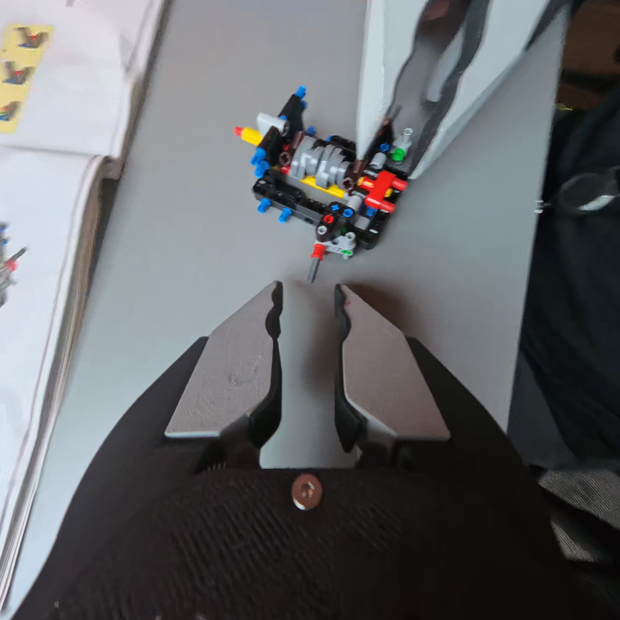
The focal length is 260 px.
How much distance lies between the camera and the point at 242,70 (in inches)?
7.89

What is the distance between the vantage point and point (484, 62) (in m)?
0.119

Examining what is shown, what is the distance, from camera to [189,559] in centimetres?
4.2

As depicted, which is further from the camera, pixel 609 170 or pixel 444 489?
pixel 609 170

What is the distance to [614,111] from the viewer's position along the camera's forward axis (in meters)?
0.193

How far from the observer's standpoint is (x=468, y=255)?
168 millimetres

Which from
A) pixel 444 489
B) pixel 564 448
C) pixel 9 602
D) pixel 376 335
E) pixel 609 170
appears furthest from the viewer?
pixel 564 448

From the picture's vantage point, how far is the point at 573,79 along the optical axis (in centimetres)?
83.5

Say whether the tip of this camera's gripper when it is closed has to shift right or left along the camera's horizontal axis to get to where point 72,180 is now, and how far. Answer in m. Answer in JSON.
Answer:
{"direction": "left", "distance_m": 0.151}

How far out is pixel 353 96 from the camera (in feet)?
0.636

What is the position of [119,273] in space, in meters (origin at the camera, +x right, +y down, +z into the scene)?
(-0.124, -0.024, 0.169)

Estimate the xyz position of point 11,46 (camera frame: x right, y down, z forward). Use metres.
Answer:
(-0.232, -0.205, 0.202)

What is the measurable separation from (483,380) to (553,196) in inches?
6.15

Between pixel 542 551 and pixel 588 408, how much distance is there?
0.282 m

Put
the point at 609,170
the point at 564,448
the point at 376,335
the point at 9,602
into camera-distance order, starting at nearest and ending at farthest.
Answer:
the point at 376,335 → the point at 9,602 → the point at 609,170 → the point at 564,448

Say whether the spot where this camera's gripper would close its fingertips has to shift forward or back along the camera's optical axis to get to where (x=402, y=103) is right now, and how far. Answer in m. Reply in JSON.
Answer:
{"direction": "forward", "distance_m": 0.039}

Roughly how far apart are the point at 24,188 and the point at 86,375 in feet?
0.421

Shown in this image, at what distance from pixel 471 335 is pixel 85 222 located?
248mm

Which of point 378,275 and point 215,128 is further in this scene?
point 215,128

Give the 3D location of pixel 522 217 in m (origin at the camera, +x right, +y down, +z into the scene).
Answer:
(0.140, -0.061, 0.172)

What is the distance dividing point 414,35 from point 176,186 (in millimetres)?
158

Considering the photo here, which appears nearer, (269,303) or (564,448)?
(269,303)

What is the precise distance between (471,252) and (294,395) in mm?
144

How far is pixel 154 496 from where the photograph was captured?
0.052 meters

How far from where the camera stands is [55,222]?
0.532ft

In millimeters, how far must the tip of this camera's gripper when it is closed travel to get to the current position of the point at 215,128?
142

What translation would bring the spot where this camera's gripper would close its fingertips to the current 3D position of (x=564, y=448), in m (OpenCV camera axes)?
(0.246, 0.148, 0.099)
